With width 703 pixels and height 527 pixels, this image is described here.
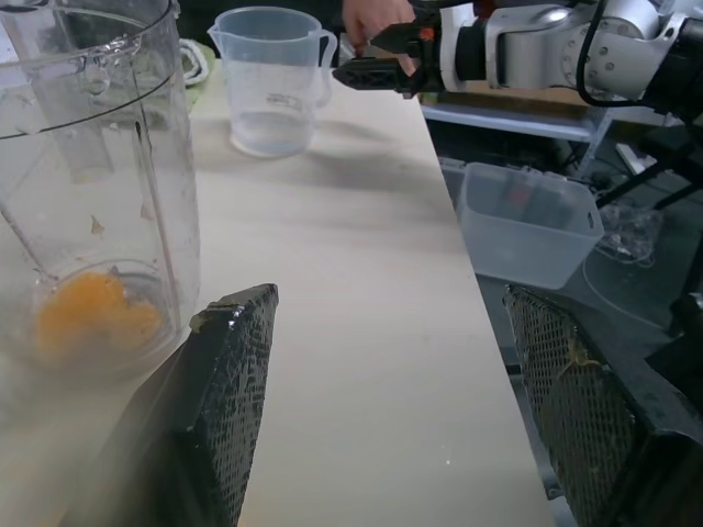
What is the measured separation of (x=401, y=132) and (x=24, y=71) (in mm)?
429

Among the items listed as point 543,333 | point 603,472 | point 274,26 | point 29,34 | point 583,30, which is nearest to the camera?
point 603,472

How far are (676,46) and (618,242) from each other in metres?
1.157

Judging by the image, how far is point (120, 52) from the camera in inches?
4.76

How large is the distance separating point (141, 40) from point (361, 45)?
0.348 meters

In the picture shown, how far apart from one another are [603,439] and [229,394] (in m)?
0.057

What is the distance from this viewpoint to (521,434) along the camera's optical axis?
0.785 ft

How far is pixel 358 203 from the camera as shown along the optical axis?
38.5cm

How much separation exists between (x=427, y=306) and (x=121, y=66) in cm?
23.2

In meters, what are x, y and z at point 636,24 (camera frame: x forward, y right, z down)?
(0.294, 0.198, -0.168)

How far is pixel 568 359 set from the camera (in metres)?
0.074

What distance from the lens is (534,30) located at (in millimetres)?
327

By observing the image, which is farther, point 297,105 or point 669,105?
point 297,105

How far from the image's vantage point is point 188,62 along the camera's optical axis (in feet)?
1.670

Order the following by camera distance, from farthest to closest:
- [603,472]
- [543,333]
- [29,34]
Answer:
[29,34] > [543,333] > [603,472]

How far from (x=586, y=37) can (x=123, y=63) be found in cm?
31.5

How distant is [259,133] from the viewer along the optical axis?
0.425 meters

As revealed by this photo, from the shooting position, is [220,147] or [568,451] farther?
[220,147]

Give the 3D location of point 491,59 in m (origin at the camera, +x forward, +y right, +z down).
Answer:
(0.350, 0.115, -0.170)

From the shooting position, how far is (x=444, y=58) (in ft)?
1.198

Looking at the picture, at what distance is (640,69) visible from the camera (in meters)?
0.304

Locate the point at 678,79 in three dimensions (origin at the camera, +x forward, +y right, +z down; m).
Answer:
(0.300, 0.231, -0.132)

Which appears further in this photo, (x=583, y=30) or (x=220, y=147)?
(x=220, y=147)
